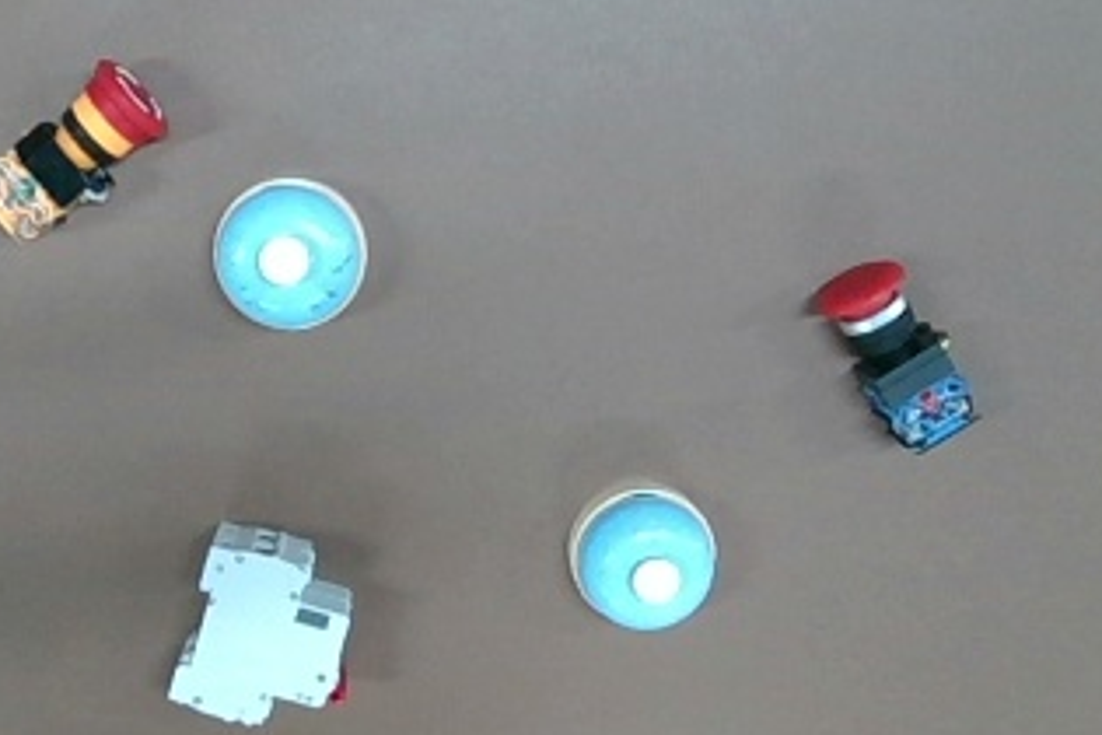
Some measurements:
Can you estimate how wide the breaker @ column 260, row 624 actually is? It measures about 6.4 cm.
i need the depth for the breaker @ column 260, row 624 57.9 cm, roughly.
